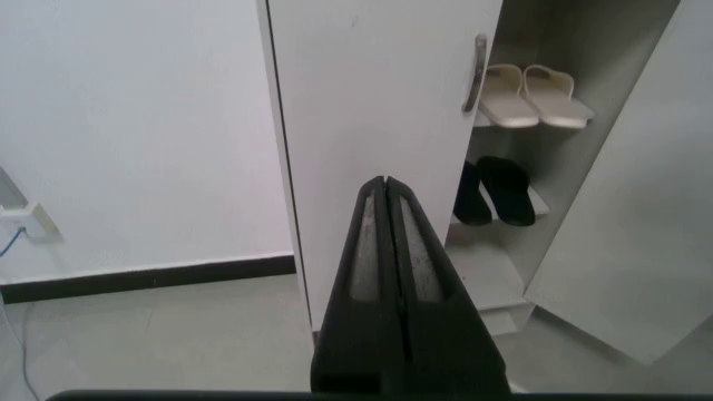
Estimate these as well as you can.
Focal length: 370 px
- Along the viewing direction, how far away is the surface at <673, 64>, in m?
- Roughly 0.437 m.
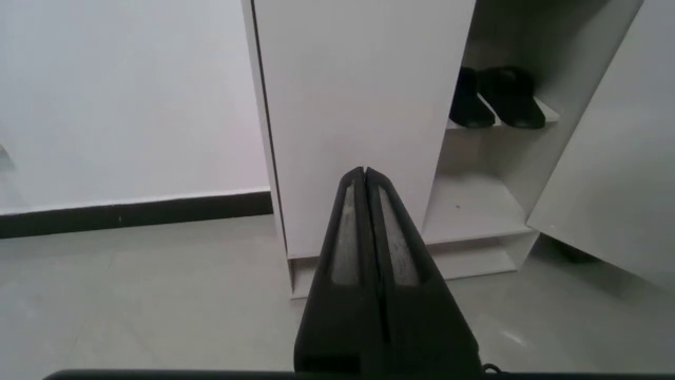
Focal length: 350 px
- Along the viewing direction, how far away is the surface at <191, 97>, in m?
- Roughly 0.646 m.
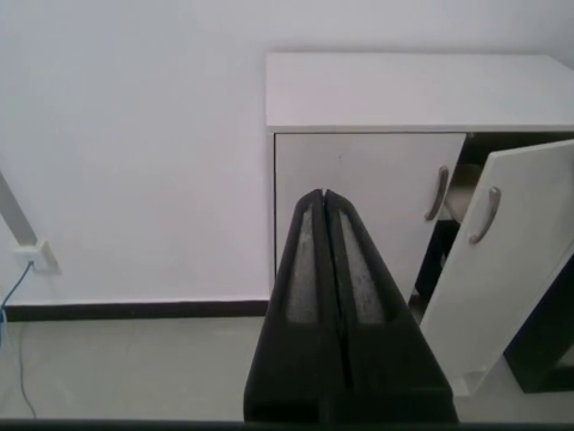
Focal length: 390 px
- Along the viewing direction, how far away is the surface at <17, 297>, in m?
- Roughly 1.019 m.
